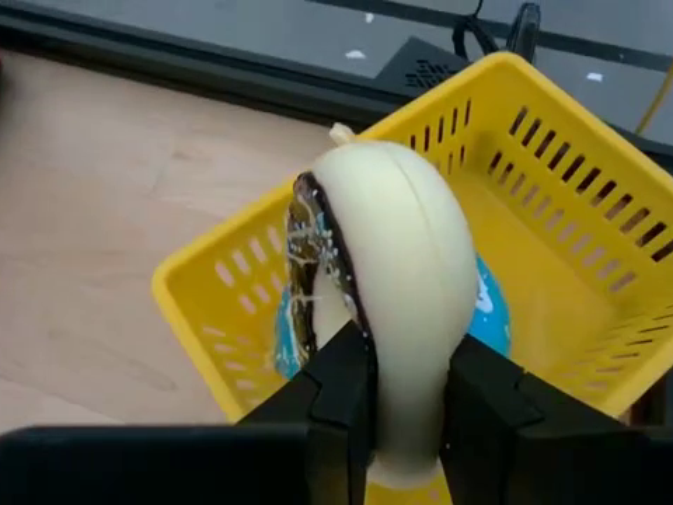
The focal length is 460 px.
* **the point at (386, 213) depth value:** 89 millimetres
* **the yellow basket at (630, 232) depth from viewpoint:** 164 millimetres
* **lens-to-donut at (391, 282) distance:** 86 millimetres
* **est. distance the point at (491, 166) to the yellow basket at (630, 232):** 64 millimetres
